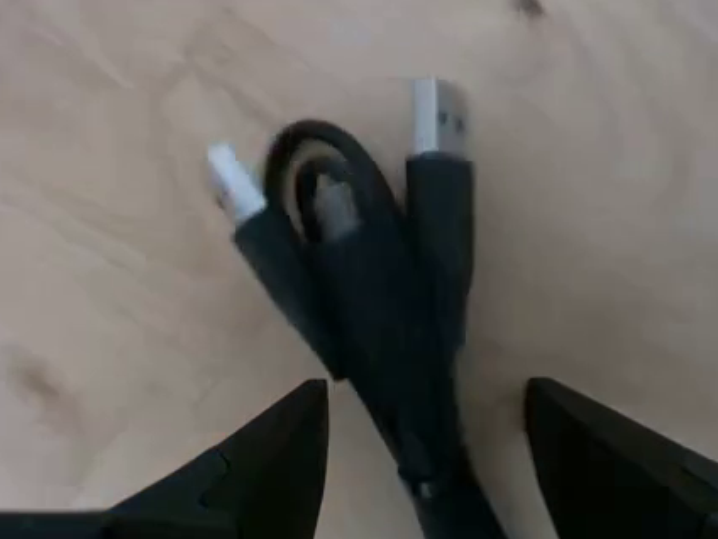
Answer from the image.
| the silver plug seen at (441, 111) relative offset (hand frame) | right by 0 inches, then up by 2 inches, then forward by 0 inches |
